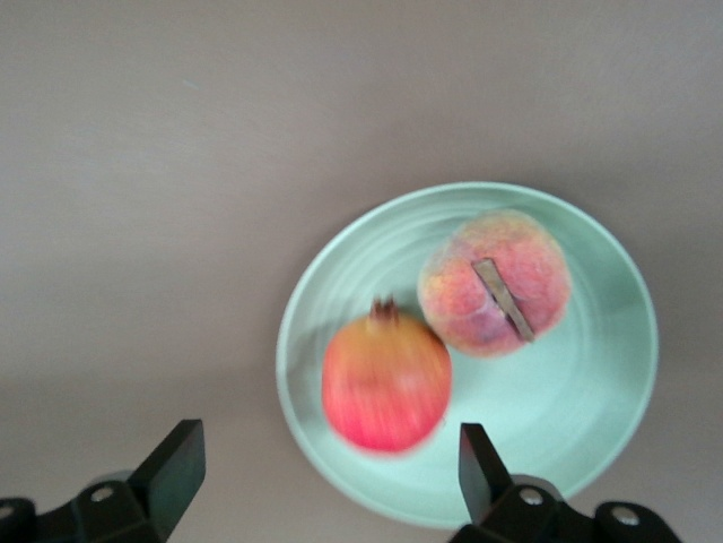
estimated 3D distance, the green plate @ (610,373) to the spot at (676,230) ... 97 mm
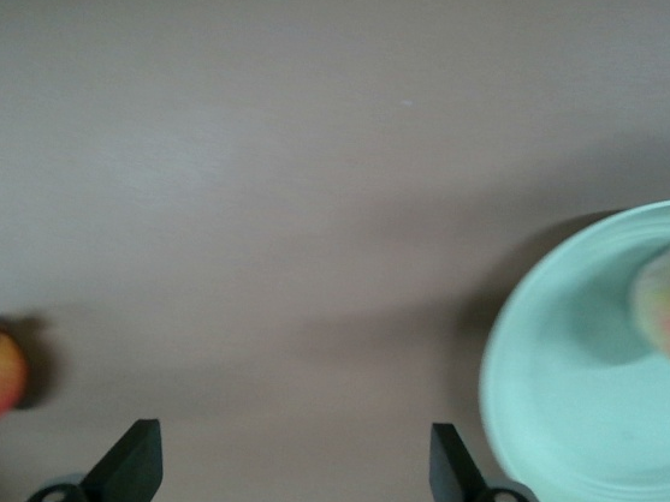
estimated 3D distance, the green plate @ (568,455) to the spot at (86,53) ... 422 mm
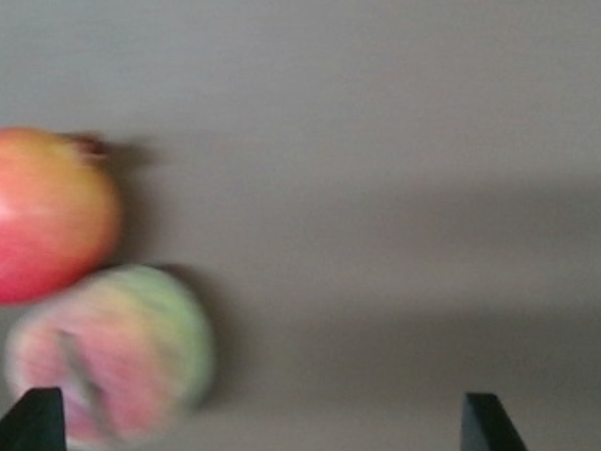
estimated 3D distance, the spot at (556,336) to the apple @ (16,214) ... 239 mm
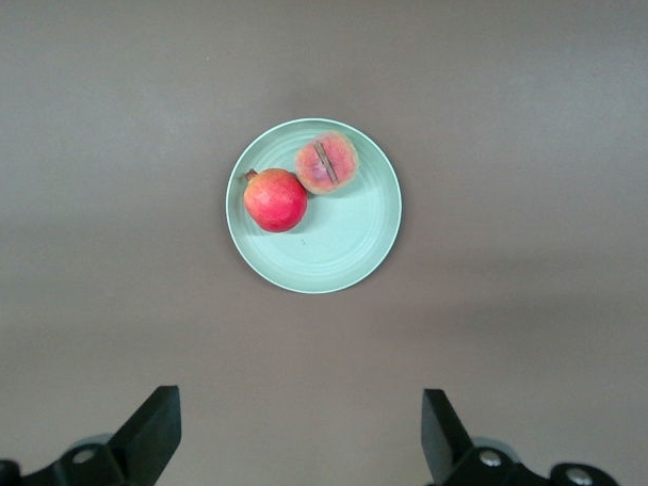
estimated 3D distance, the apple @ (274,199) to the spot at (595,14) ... 462 mm
